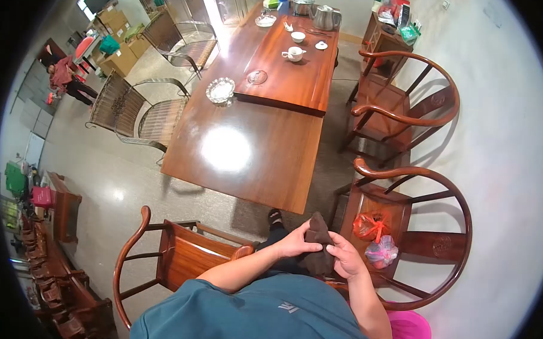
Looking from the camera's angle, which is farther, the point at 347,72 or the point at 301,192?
the point at 347,72

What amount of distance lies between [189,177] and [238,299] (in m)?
0.713

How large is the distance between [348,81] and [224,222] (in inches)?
79.32

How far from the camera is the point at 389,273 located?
0.843 meters

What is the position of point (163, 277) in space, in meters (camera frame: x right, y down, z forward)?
(-0.699, 0.679, 0.882)

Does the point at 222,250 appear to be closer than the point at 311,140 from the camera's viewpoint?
No

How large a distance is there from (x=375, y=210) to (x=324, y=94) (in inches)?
27.90

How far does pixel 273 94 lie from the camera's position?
32.21 inches

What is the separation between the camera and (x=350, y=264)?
357 mm

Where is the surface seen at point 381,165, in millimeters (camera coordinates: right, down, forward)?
(1005, -45, 1481)

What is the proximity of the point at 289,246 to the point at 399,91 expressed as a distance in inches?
62.12

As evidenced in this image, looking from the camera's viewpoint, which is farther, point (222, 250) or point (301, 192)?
point (222, 250)

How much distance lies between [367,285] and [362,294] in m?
0.026

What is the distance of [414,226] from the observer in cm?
87.5

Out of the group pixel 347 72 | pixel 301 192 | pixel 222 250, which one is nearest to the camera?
pixel 301 192

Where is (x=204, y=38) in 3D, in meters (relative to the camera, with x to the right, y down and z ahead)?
(-1.150, -2.189, 2.357)

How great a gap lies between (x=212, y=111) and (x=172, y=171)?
361 mm

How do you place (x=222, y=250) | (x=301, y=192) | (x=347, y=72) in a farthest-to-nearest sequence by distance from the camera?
(x=347, y=72) → (x=222, y=250) → (x=301, y=192)

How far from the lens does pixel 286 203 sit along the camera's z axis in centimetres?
73.4

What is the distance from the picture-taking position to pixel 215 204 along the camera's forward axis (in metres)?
1.524

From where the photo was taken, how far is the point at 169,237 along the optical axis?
99.6 centimetres

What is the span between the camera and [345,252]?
1.198 feet

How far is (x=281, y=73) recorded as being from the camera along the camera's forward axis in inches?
34.00
